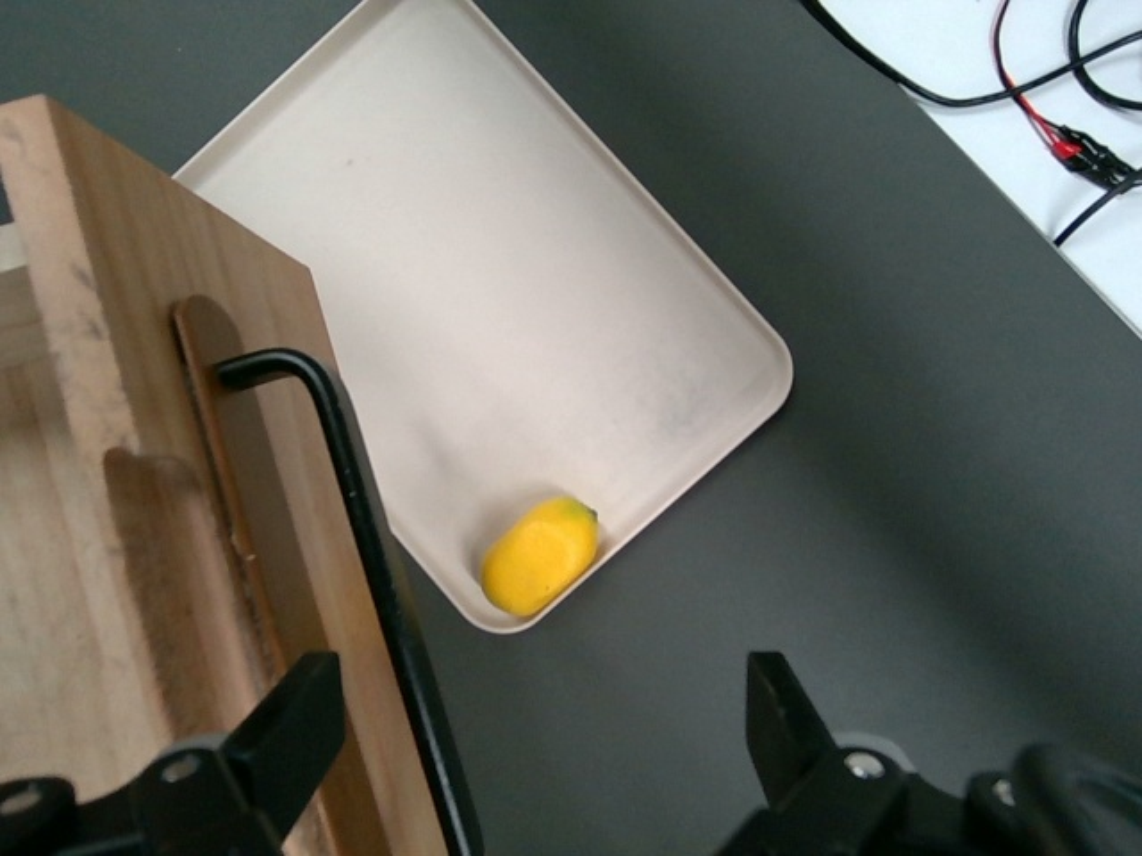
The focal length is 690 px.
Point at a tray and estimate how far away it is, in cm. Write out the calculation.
Location: (537, 337)
Endpoints: (272, 86), (656, 515)
Size in the image = √((656 − 272)² + (515 − 86)²) = 576 px
True size ≈ 38.4 cm
Depth = focal length × true size / size in the image = 690 × 38.4 / 576 = 46.0 cm
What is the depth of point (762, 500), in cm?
44.6
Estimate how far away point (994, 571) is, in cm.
43.7
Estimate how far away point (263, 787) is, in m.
0.106
